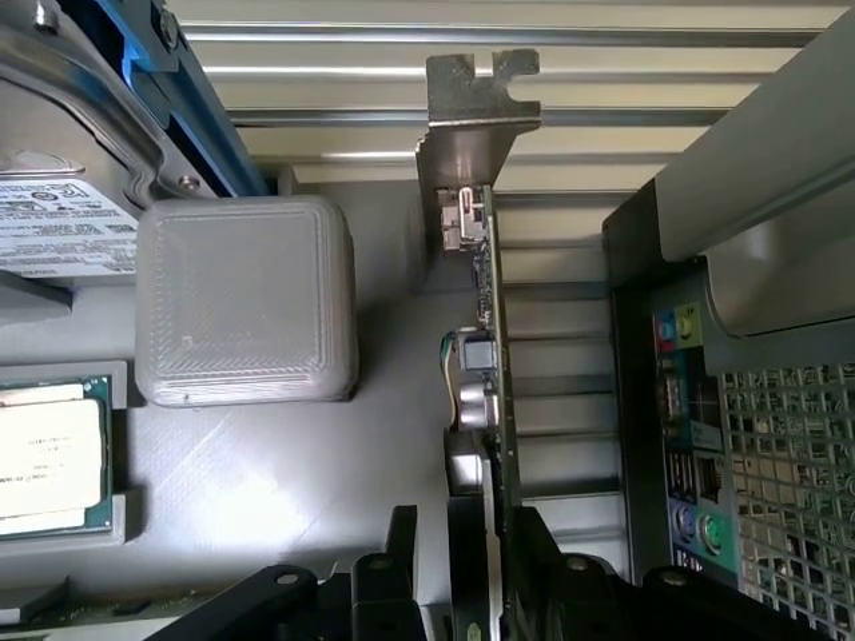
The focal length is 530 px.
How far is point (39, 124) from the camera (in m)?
0.091
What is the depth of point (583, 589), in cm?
8.9
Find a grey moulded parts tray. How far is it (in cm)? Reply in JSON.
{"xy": [247, 306], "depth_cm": 6.8}
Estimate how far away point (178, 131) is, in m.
0.106
